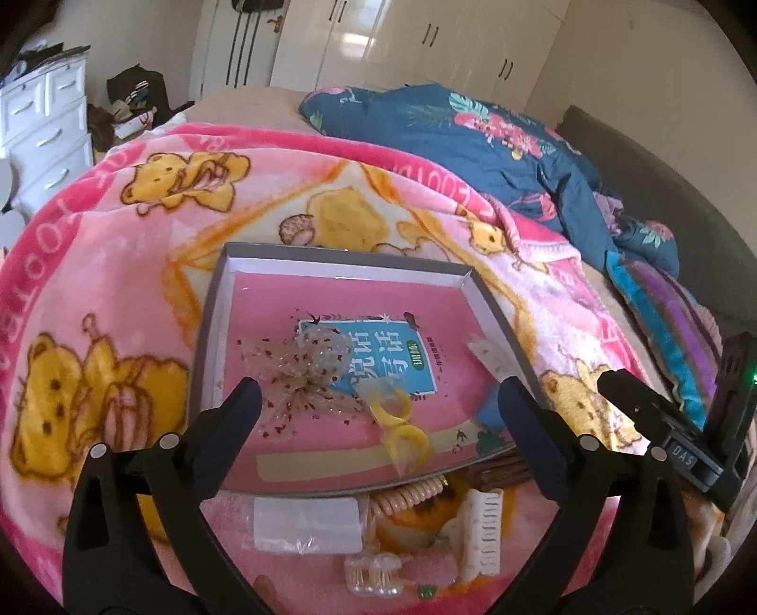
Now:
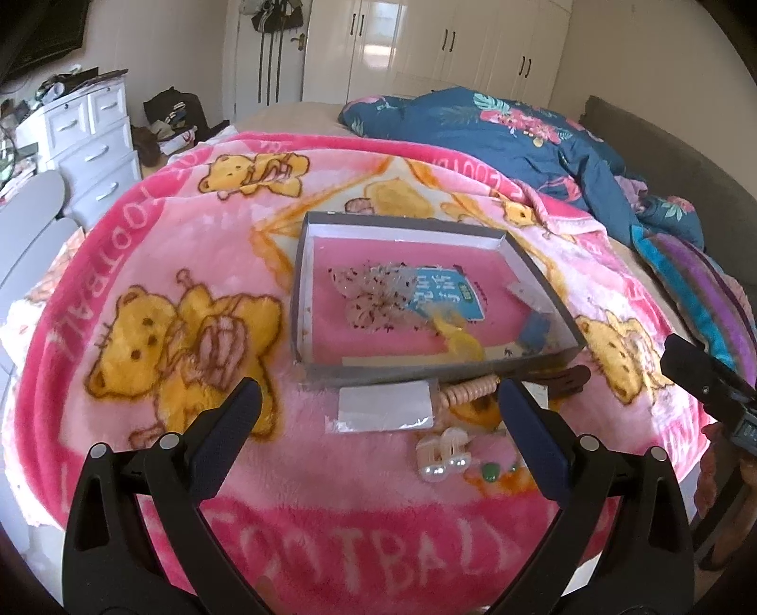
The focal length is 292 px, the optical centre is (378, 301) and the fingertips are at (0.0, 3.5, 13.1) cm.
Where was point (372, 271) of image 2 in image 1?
[297, 335]
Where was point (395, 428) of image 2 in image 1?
[318, 552]
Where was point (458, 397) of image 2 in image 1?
[394, 506]
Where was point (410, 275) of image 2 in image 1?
[344, 344]
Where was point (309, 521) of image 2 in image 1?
out of view
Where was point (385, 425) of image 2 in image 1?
[306, 549]
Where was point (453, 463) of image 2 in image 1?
[383, 592]
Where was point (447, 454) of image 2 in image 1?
[377, 578]
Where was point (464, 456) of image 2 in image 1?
[395, 586]
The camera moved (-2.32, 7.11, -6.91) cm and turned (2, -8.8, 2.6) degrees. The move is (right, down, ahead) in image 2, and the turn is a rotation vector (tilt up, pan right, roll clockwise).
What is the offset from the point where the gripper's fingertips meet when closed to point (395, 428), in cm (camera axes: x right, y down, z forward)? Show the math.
Match in image 1: (318, 552)
Lens distortion: too large to triangulate
Depth ≈ 19.6 cm
Right of the camera ≈ 1.2 cm
Down from the camera ≈ 9.1 cm
From the fingertips = (right, down, depth) - fingertips = (1.2, 9.1, 19.6) - (0.0, 3.5, 13.1) = (1.2, 5.6, 6.5) cm
Between the fingers? no
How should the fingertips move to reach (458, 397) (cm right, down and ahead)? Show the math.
Match in image 1: (394, 506)
Lens distortion: too large to triangulate
Depth ≈ 22.9 cm
Right of the camera ≈ 6.7 cm
Down from the camera ≈ 8.0 cm
From the fingertips = (right, down, depth) - fingertips = (6.7, 8.0, 22.9) - (0.0, 3.5, 13.1) = (6.7, 4.5, 9.8) cm
Between the fingers? no
